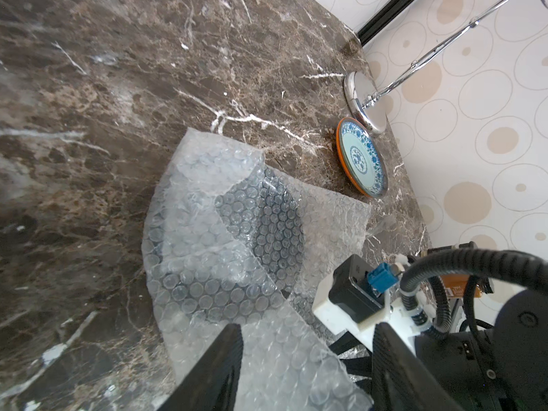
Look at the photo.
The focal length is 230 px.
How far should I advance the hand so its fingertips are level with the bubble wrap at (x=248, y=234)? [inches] 5.2 inches or so.
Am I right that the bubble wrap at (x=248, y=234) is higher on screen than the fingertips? Yes.
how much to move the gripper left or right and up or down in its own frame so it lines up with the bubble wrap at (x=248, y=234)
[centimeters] Go 5.7 centimeters to the left and 4.1 centimeters down.
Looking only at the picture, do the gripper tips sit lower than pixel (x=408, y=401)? No.
